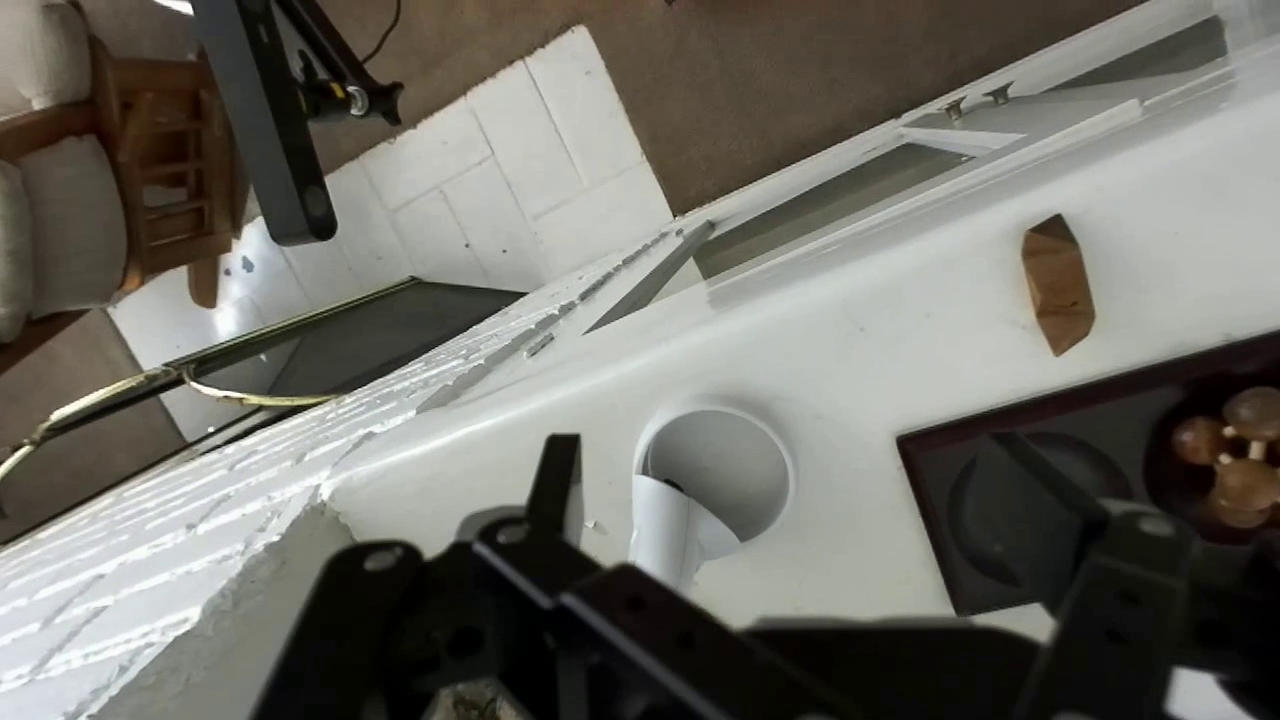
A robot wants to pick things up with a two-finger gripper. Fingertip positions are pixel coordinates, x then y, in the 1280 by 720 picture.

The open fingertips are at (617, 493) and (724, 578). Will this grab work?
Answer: Yes

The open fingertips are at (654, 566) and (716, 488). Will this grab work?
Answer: Yes

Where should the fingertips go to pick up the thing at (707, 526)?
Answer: [[646, 562], [715, 492]]

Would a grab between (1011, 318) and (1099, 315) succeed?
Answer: Yes

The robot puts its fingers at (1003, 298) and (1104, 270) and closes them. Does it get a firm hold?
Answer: Yes

